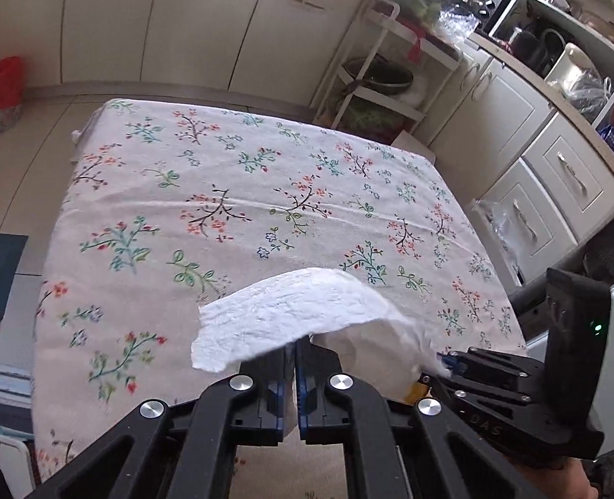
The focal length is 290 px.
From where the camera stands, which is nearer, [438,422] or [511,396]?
[438,422]

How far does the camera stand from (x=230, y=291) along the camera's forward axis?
18.3 cm

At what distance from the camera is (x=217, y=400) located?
65 millimetres

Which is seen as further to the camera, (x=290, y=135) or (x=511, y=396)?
(x=290, y=135)

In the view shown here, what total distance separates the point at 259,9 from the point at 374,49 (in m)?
0.431

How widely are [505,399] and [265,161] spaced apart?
0.281m

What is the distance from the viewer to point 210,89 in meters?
0.991

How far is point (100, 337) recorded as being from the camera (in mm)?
127

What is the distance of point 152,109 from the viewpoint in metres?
0.249

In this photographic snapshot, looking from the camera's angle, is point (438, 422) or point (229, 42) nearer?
point (438, 422)

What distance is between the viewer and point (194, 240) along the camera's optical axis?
19.1 cm

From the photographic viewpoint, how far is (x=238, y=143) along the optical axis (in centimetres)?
27.2

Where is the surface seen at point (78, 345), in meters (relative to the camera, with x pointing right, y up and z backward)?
(-0.128, -0.055, -0.118)

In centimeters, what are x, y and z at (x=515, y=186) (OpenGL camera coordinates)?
(66.5, 19.7, -71.6)

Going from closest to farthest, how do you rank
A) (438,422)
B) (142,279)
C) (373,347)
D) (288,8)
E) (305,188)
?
(438,422)
(373,347)
(142,279)
(305,188)
(288,8)

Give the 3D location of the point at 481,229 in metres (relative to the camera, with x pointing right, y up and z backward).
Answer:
(0.564, 0.066, -0.800)

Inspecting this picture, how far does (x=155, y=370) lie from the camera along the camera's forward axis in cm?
13.4

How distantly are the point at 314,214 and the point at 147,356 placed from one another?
18.1 cm

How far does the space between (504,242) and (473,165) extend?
30.1 cm

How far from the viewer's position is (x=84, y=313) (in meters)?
0.129

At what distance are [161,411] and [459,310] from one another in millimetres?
295

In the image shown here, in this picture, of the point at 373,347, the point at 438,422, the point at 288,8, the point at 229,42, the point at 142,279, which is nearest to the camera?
the point at 438,422
